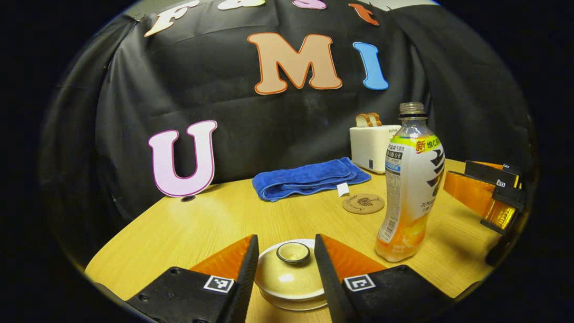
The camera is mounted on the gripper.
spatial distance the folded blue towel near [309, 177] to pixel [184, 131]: 54.0 centimeters
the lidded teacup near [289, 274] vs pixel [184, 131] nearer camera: the lidded teacup near [289, 274]
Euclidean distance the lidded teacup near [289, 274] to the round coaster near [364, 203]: 28.7 centimeters
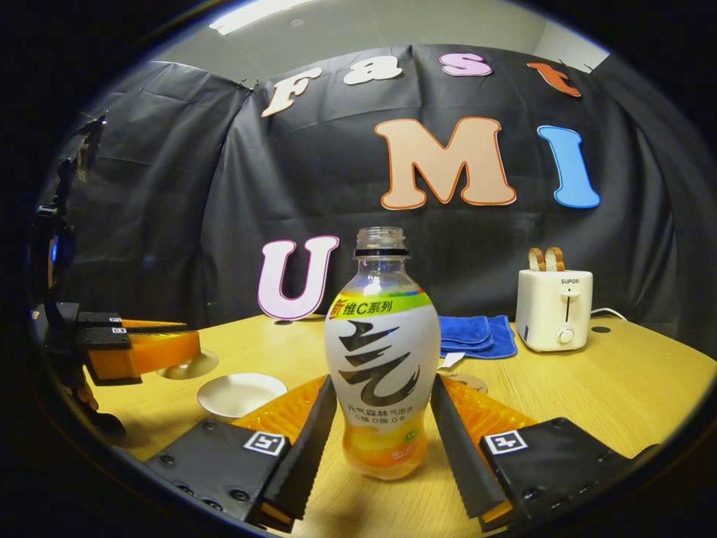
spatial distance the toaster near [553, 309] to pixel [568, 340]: 7.3 centimeters
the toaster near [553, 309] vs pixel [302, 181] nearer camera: the toaster near [553, 309]
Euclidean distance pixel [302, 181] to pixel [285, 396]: 84.8 centimeters
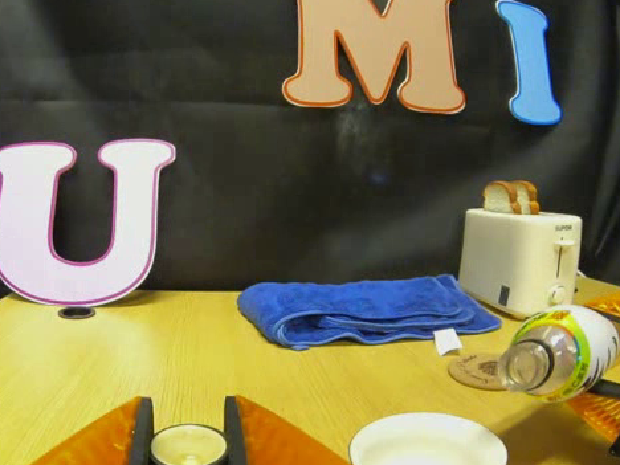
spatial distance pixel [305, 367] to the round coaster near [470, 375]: 17.8 centimeters
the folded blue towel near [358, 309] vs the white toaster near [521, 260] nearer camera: the folded blue towel
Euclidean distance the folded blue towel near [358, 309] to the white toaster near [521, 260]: 30.9 centimeters
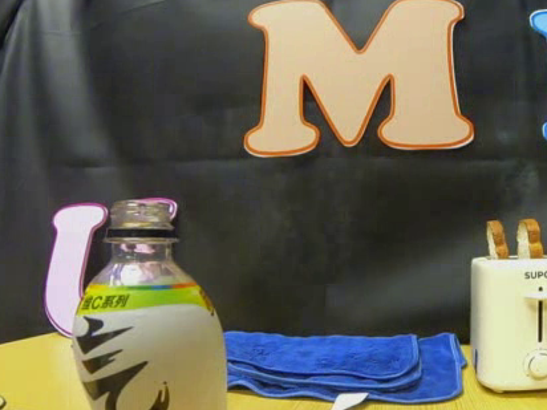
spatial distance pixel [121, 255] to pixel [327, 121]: 60.8 centimeters
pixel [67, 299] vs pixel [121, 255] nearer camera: pixel [121, 255]
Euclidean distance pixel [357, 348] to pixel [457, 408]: 18.8 centimeters
